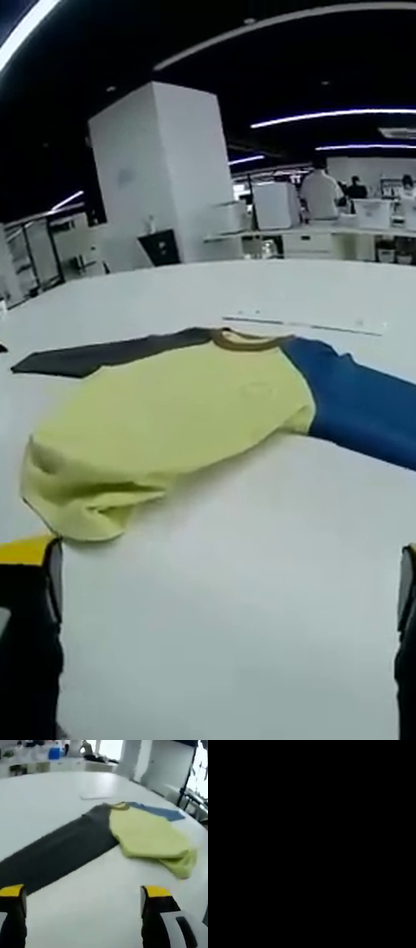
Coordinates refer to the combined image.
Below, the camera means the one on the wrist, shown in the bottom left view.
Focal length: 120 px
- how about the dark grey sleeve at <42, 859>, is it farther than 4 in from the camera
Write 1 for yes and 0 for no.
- 1
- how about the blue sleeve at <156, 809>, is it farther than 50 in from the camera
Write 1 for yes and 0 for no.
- 0
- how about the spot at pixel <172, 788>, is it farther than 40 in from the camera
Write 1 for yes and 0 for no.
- 1
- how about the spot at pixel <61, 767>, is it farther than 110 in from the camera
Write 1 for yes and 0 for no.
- 0
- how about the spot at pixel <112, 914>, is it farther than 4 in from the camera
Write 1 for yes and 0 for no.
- 1
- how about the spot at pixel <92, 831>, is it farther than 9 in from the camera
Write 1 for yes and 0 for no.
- 1
